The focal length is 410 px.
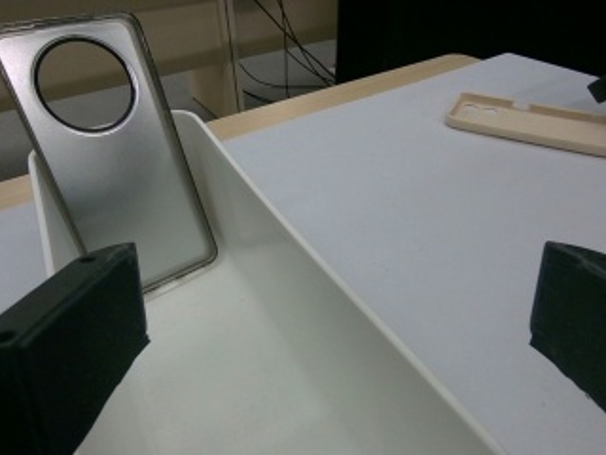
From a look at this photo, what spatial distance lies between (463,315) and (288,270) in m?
0.13

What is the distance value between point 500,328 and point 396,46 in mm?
1420

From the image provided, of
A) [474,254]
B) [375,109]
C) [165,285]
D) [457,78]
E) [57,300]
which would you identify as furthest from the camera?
[457,78]

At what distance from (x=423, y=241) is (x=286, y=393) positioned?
0.15 metres

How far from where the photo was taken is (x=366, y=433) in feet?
0.59

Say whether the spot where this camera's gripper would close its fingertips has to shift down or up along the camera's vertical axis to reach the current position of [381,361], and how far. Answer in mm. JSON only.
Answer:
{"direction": "down", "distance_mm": 38}

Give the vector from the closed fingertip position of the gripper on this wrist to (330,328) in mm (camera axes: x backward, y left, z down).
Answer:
(-56, -1, 34)

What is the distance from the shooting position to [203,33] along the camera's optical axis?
1.57 m

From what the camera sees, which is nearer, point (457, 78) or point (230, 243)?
point (230, 243)

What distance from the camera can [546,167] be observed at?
1.257 feet

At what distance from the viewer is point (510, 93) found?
0.51 m

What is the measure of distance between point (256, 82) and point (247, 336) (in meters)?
2.23

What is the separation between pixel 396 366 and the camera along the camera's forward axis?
0.13 m

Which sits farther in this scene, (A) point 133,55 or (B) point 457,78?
(B) point 457,78

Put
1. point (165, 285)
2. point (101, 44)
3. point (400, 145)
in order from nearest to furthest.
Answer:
point (101, 44)
point (165, 285)
point (400, 145)

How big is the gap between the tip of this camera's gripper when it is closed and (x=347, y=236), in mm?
201

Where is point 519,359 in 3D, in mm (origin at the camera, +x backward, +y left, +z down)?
(-228, -122, 74)

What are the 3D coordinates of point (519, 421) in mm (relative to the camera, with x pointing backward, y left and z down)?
(-201, -107, 96)

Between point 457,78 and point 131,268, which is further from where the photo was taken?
point 457,78

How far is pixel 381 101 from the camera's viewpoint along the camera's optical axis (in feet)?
1.66

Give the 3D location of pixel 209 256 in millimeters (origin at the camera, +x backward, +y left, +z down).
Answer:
(-287, 65, 20)

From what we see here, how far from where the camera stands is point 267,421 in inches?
8.04

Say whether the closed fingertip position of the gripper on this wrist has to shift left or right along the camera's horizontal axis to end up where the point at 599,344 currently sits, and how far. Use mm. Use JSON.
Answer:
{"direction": "right", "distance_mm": 46}

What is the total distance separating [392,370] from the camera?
13.5cm

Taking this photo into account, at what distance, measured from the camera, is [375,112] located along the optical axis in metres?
0.48

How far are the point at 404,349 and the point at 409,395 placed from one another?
0.02 m

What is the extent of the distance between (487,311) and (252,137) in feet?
0.96
